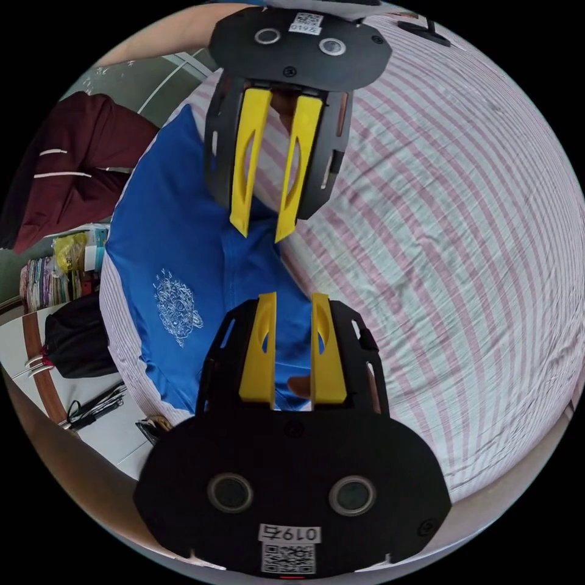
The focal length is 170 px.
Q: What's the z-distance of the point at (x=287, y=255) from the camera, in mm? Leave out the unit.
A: 258
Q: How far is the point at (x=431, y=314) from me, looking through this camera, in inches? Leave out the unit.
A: 8.0
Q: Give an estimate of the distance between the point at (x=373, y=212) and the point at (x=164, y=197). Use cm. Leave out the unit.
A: 45.8
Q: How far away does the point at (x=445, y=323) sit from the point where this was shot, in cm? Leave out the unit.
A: 19.6
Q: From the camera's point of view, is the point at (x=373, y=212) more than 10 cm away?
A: Yes
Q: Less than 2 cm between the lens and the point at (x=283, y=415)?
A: No
